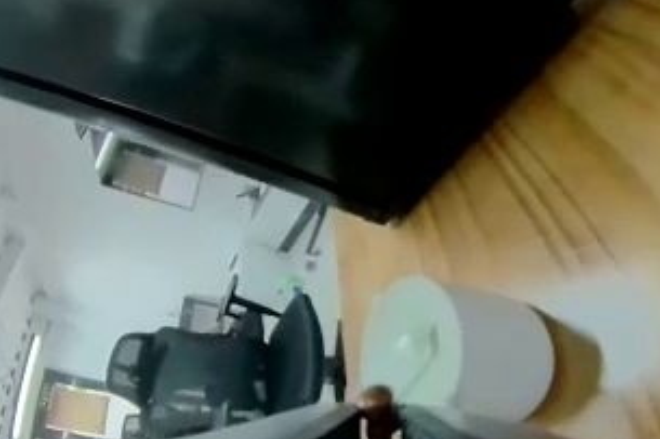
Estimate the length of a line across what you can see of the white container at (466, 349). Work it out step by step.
Actual span ≈ 11.6 cm
Opposite edges: (364, 329), (554, 374)
Apparent span = √((554 − 364)² + (374 − 329)²) = 195 px
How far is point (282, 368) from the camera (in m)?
1.359
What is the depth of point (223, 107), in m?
0.230
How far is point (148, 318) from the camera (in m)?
3.930
